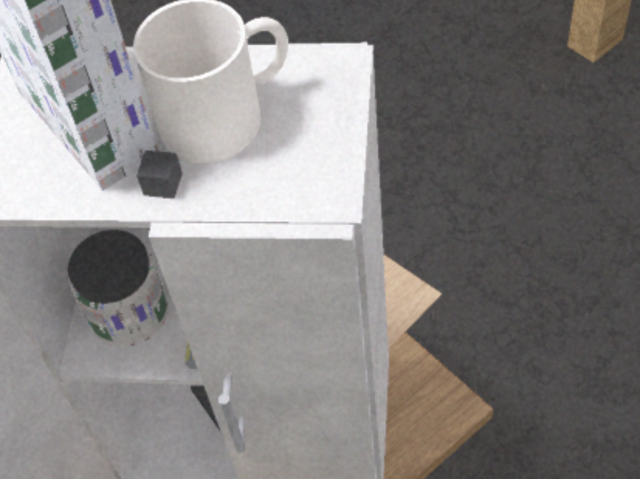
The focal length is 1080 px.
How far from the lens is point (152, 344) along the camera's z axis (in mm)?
1128

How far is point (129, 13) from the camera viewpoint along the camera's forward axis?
2.727 metres

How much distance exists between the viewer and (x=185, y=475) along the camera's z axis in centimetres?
134.3

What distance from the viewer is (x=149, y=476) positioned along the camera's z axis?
52.98 inches

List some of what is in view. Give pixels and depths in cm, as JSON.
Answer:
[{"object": "box", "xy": [48, 19], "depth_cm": 73.8}, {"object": "mug", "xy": [213, 99], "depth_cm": 83.8}, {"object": "jar", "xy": [118, 287], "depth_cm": 105.2}]

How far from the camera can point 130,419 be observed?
1388mm

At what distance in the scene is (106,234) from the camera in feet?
3.575

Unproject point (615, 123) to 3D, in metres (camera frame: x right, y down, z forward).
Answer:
(0.636, -0.249, 2.399)

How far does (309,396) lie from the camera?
1.075 metres

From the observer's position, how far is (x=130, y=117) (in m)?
0.852

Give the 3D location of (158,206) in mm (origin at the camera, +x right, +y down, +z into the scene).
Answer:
(-131, -27, 874)
